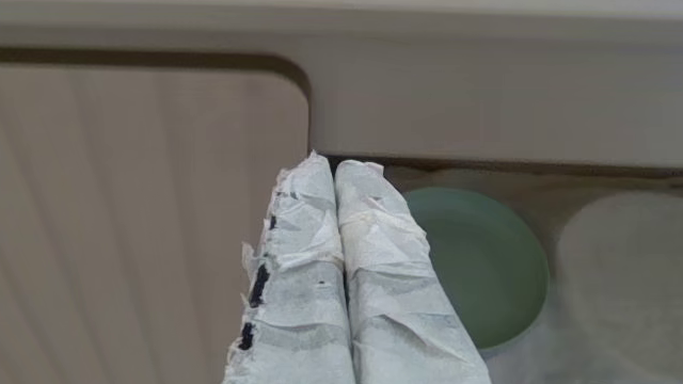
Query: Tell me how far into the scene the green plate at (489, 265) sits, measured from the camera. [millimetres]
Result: approximately 746 millimetres
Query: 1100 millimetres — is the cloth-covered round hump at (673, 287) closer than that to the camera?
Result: yes
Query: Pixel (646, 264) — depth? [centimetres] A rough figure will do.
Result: approximately 77 centimetres
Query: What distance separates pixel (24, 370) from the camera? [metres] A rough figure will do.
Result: approximately 0.55 metres
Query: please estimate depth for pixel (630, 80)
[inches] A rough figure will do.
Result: approximately 14 inches
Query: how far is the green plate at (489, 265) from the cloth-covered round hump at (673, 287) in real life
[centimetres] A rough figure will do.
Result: approximately 19 centimetres
